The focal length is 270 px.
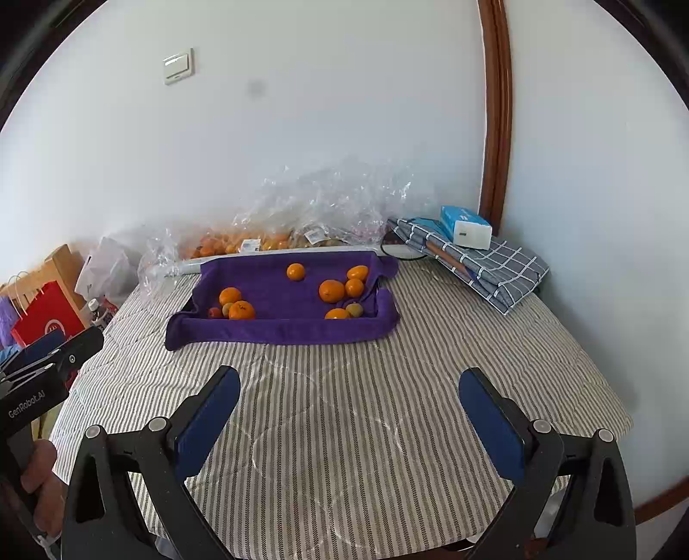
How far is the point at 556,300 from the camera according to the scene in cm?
46.0

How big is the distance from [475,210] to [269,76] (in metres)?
0.661

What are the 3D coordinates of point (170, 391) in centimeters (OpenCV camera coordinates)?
(-24.2, 13.3, 28.3)

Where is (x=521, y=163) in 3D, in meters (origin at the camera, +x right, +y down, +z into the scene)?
(0.430, -0.322, 0.500)

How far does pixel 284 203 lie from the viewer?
607 millimetres

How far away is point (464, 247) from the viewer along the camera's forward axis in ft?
1.739

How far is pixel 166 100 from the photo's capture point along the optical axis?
16.60 inches

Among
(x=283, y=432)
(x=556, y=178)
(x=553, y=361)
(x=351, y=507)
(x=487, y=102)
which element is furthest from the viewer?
(x=487, y=102)

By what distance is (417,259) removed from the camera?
51.0 cm

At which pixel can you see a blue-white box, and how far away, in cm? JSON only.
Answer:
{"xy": [465, 222], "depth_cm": 49.8}

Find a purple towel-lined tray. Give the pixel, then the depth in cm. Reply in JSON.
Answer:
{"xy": [275, 331], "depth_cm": 35.3}

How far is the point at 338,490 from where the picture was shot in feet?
0.650

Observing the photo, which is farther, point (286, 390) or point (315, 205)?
point (315, 205)

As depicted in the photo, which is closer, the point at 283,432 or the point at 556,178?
the point at 283,432

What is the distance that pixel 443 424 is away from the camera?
251 mm

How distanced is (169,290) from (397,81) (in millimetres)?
715

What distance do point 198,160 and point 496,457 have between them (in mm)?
752

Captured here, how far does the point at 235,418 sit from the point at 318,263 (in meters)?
0.332

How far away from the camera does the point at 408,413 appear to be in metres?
0.266
